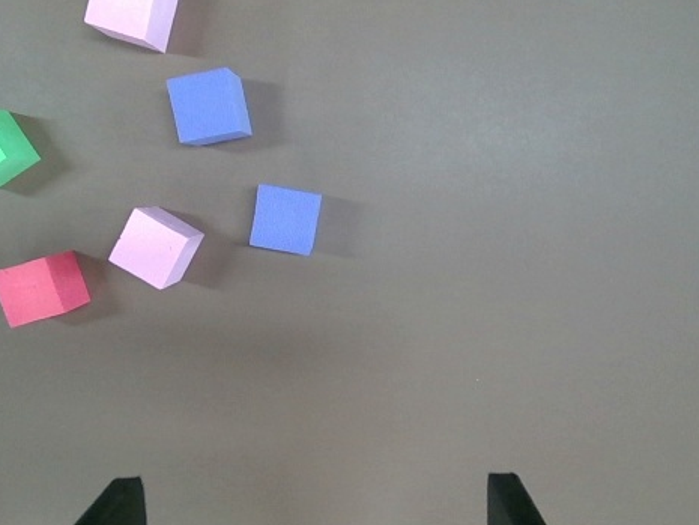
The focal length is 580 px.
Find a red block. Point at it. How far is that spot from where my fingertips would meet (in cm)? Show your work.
Where the fingertips would meet: pixel (316, 485), depth ≈ 16.4 cm
Red block: pixel (45, 286), depth ≈ 58.5 cm
Forward = object depth − fingertip depth = 58.5 − 16.4 = 42.1 cm
Right of the fingertips ≈ -30.2 cm
Down from the fingertips ≈ -4.6 cm
Distance = √(forward² + right² + down²) = √(42.1² + (-30.2)² + (-4.6)²) = 52.0 cm
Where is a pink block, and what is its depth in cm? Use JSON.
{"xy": [133, 0], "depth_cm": 53.9}
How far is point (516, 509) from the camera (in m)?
0.128
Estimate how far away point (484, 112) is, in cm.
60.5
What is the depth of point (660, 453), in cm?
66.0
